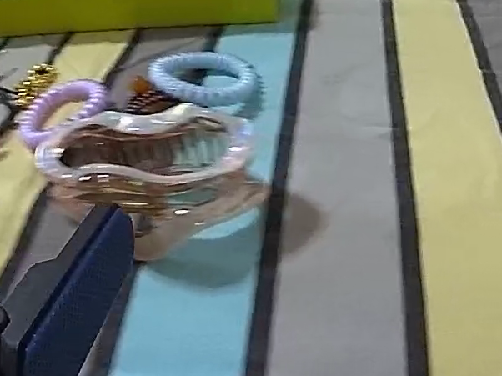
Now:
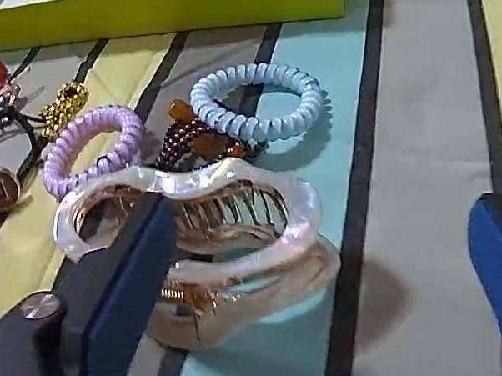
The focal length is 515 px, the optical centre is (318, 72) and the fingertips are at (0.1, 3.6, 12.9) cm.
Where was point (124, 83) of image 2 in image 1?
[90, 66]
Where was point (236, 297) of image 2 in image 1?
[185, 210]
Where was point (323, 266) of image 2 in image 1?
[256, 190]
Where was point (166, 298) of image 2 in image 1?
[130, 209]
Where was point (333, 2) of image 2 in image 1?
[268, 9]
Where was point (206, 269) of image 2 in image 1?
[163, 178]
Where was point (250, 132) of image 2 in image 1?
[199, 98]
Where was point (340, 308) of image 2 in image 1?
[269, 225]
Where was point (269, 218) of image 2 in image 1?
[213, 155]
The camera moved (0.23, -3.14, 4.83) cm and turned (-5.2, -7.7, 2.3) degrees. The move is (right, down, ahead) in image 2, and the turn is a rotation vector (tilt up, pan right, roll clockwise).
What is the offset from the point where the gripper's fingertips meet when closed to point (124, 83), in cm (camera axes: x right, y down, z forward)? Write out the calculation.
Match in image 1: (90, 66)
Lens distortion: significant, but it mostly cancels in the depth
Without the rotation = (90, 66) rotated by (5.2, 7.7, -2.3) degrees = (167, 28)
Disparity in y = 28 − 83 = -55 px
Pixels from centre = 28 − 72 = -44 px
Depth = (focal length × move down − pixels from centre × move ahead) ÷ disparity = (515 × (-3.14) − (-44) × 4.83) ÷ (-55) = (-1617.1 − (-212.52)) ÷ (-55) = -1404.58 ÷ (-55) = 25.5 cm
Right of the camera ≈ -10.1 cm
Down from the camera ≈ 0.6 cm
Offset = (right, down, depth) − fingertips = (-10.1, 0.6, 25.5) − (0.1, 3.6, 12.9) = (-10.2, -3.0, 12.6) cm
Would the fingertips close on that exact spot? no
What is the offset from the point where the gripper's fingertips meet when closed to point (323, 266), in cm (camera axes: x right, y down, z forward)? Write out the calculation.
Match in image 1: (256, 190)
Lens distortion: small
Without the rotation = (256, 190) rotated by (5.2, 7.7, -2.3) degrees = (330, 142)
Disparity in y = 142 − 266 = -124 px
Pixels from centre = 142 − 72 = 70 px
Depth = (focal length × move down − pixels from centre × move ahead) ÷ disparity = (515 × (-3.14) − 70 × 4.83) ÷ (-124) = (-1617.1 − 338.1) ÷ (-124) = -1955.2 ÷ (-124) = 15.8 cm
Right of the camera ≈ 0.2 cm
Down from the camera ≈ 6.3 cm
Offset = (right, down, depth) − fingertips = (0.2, 6.3, 15.8) − (0.1, 3.6, 12.9) = (0.1, 2.7, 2.9) cm
Would the fingertips close on that exact spot? no
